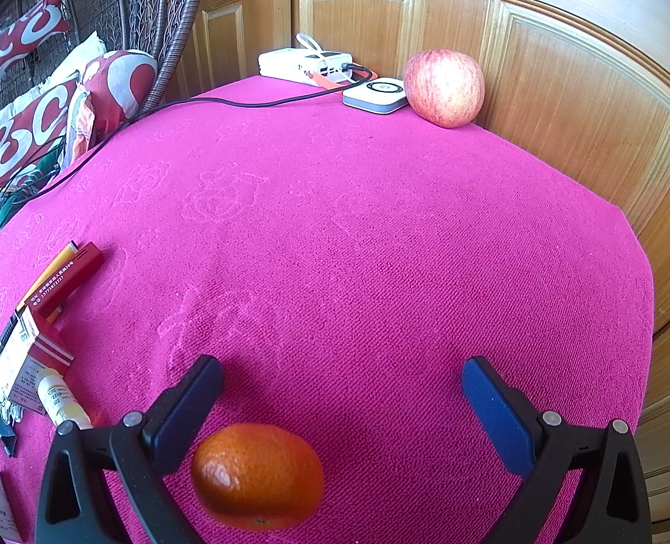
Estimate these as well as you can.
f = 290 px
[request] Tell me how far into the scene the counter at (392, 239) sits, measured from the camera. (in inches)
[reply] 6.0 inches or so.
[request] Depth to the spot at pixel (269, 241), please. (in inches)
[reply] The camera is 6.1 inches from the spot at pixel (269, 241).
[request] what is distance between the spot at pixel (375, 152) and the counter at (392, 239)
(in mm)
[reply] Around 93 millimeters, point to point.
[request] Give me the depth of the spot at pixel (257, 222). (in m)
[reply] Looks like 0.163 meters.
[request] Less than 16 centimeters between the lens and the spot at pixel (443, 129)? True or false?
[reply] False
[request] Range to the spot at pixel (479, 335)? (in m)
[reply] Estimated at 0.118 meters.
